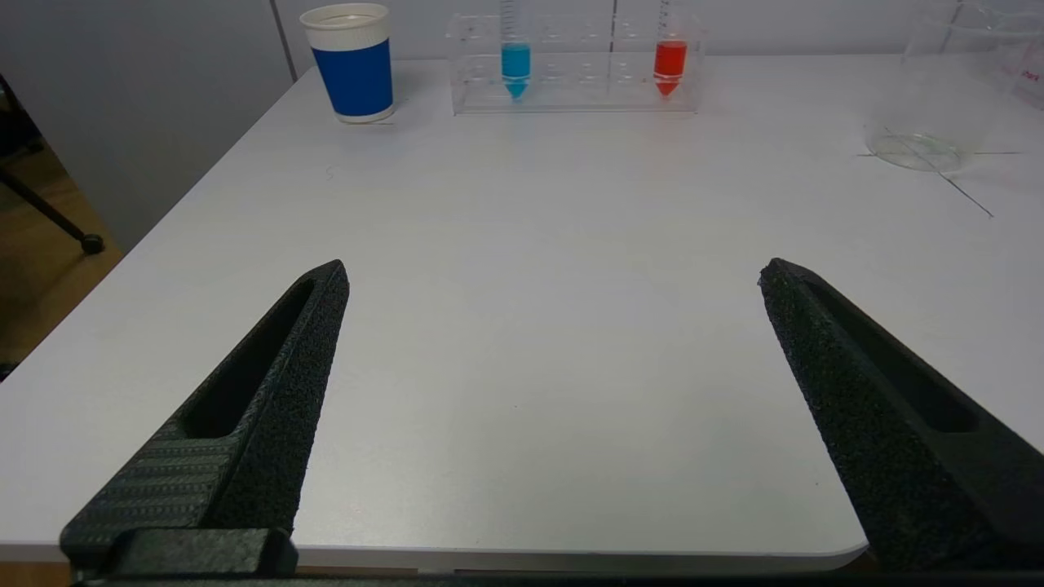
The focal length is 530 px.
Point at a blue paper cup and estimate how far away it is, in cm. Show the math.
Position in the image: (346, 27)
Opposite edges: (318, 65), (390, 61)
Apparent span = √((390 - 318)² + (65 - 61)²) = 72 px
Actual span ≈ 6.4 cm
Distance = focal length · actual span / apparent span = 530 · 6.4 / 72 = 47.1 cm
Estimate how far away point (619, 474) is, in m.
0.227
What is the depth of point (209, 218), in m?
0.393
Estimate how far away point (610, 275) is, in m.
0.329
